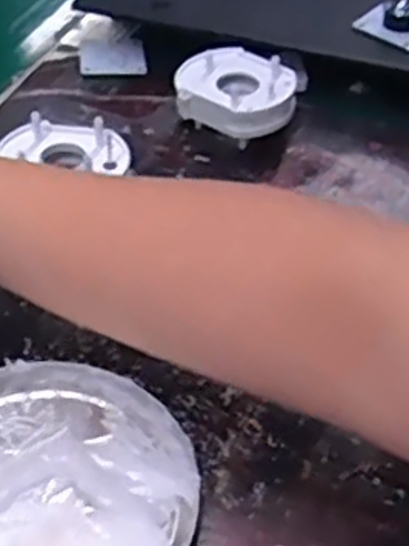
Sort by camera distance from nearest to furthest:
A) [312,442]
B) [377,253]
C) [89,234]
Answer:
[377,253] → [89,234] → [312,442]

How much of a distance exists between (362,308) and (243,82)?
262 millimetres

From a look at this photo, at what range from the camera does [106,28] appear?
2.022 ft

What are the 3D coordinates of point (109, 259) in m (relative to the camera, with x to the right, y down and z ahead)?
(-0.037, -0.005, 0.343)

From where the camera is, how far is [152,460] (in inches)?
14.65

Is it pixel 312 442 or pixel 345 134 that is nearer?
pixel 312 442

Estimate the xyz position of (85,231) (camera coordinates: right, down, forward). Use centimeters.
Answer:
(-4.7, -1.6, 34.7)

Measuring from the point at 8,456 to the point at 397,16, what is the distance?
0.371m

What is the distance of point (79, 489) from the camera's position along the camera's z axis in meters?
0.359

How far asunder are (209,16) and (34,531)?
36.4 centimetres

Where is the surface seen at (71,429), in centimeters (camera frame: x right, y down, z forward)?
(-5.8, 6.9, 38.4)

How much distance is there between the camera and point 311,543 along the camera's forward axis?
35.0 centimetres

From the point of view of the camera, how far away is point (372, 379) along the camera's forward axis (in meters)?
0.312

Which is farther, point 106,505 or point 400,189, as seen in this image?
point 400,189

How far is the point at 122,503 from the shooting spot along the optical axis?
35.4 centimetres

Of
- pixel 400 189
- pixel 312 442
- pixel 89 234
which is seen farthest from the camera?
pixel 400 189

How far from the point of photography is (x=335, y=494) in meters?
0.366

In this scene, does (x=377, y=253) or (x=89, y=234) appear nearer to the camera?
(x=377, y=253)

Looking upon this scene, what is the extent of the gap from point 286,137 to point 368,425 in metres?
0.264

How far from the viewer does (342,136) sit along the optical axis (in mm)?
544

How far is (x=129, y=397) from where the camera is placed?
0.392 metres

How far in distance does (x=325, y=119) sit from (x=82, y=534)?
1.056 ft

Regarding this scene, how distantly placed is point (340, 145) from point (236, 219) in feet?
0.737
